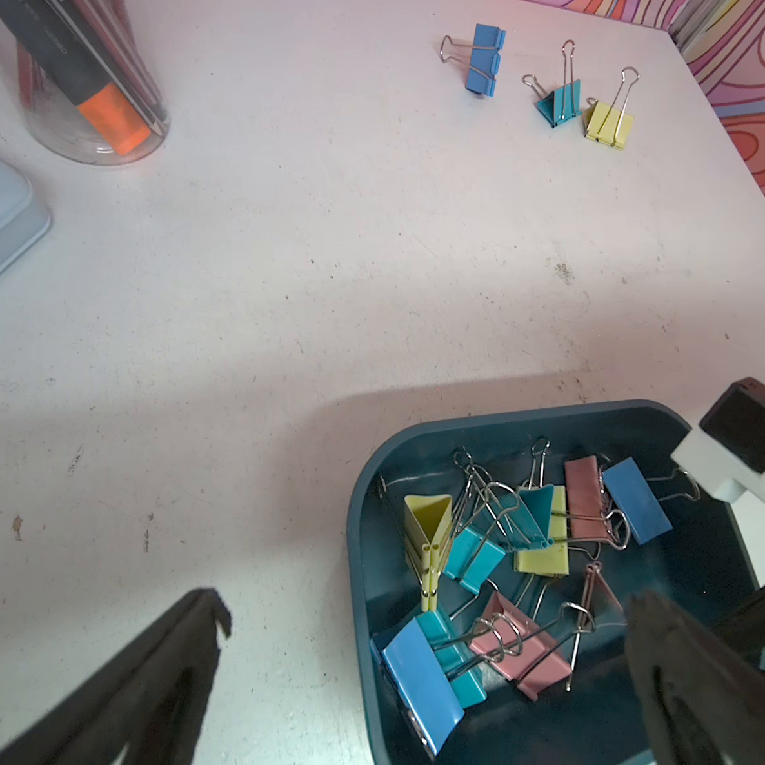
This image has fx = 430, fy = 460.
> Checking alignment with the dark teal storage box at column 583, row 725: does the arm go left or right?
right
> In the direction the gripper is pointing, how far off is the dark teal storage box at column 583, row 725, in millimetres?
64
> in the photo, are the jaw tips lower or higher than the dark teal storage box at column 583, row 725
higher
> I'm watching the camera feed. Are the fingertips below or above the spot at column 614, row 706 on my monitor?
above
